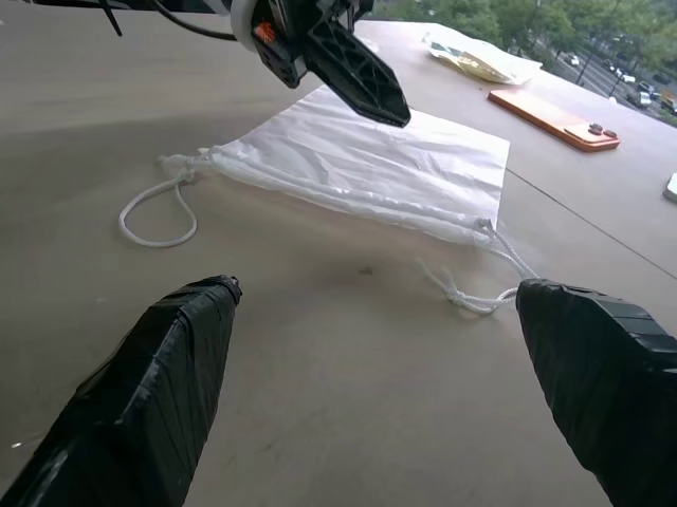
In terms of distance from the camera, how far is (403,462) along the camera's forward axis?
0.16 metres

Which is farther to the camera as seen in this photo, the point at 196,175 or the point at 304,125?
the point at 304,125

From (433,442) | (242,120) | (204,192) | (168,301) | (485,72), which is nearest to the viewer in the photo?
(168,301)

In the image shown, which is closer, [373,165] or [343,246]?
[343,246]

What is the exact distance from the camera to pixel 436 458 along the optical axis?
0.16m

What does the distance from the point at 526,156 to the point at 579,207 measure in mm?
84

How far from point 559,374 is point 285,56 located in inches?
8.66

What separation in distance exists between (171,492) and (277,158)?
26.4 centimetres

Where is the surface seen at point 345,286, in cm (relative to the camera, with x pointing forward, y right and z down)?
(22.4, 0.5, 1.9)

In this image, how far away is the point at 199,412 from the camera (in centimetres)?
7.4

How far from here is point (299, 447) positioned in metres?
0.15

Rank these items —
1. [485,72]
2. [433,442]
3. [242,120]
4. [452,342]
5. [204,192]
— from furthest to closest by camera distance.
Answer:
[485,72], [242,120], [204,192], [452,342], [433,442]

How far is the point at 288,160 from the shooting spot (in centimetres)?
30.6

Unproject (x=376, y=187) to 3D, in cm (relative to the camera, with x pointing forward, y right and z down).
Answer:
(29.7, 2.9, -4.6)

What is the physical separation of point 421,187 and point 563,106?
36.7 centimetres

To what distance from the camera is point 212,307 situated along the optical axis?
0.273ft

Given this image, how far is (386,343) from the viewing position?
0.653 ft

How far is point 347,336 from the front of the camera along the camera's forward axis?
0.20 metres

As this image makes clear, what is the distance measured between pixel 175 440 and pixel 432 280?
0.19m

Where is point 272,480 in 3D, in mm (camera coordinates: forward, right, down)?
(144, -22, 80)

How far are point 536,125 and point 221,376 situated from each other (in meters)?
0.49

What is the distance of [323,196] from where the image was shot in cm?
27.7

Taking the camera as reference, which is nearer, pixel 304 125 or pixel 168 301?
pixel 168 301
